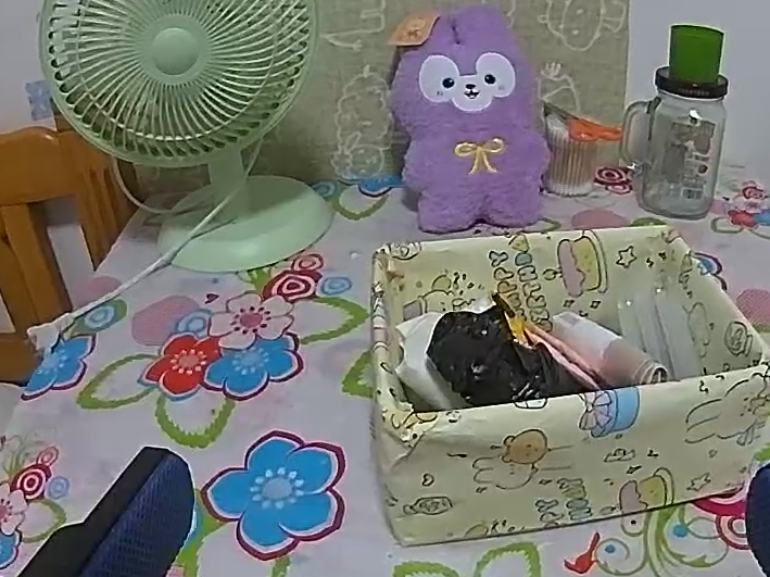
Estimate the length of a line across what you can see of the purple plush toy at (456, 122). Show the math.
Real size ≈ 13.3 cm
Edge pixels: (402, 132), (539, 109)
Size in pixels = √((539 − 402)² + (132 − 109)²) = 139 px
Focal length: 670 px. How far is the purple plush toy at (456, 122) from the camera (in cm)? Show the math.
Distance = focal length × real size ÷ size in pixels = 670 × 13.3 ÷ 139 = 64.1 cm
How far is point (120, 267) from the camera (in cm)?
57.4
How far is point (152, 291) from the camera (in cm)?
54.1
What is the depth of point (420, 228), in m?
0.634
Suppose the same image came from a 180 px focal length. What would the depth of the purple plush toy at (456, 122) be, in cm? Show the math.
Distance = focal length × real size ÷ size in pixels = 180 × 13.3 ÷ 139 = 17.2 cm
